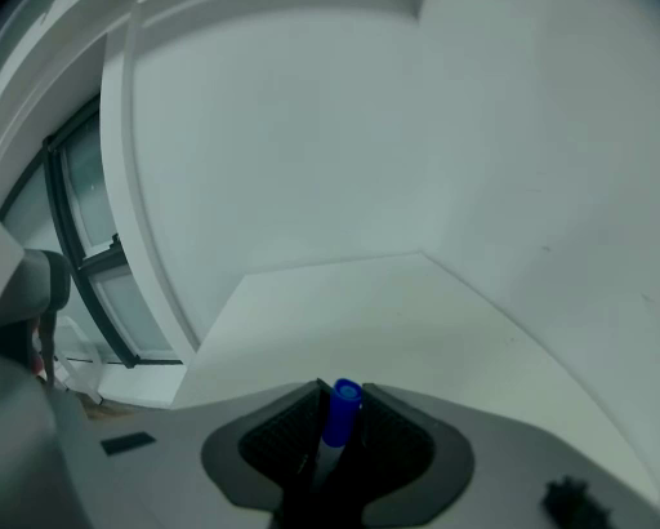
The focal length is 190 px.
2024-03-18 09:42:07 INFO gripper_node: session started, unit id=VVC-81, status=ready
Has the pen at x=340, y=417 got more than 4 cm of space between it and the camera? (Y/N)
Y
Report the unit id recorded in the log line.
VVC-81
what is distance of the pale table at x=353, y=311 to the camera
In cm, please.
38.1
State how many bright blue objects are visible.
One.
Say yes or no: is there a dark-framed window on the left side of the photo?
Yes, there is.
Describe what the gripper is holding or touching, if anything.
The gripper is holding a blue-capped, pen-like object between its jaws.
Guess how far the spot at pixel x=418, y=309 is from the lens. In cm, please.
36.5
